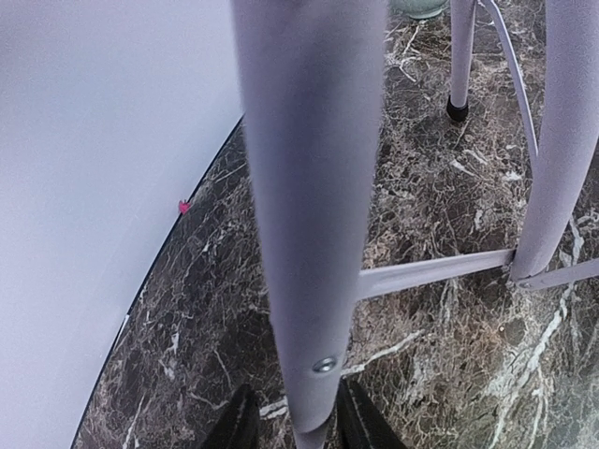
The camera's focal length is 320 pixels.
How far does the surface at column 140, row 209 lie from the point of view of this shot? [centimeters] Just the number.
34.1
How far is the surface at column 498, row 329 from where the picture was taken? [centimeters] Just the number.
15.3
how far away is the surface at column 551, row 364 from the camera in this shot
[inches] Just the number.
4.9
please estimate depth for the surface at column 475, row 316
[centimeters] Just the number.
16.4
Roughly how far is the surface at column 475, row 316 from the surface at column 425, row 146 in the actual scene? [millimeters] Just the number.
148
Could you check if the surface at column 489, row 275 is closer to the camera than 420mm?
Yes.
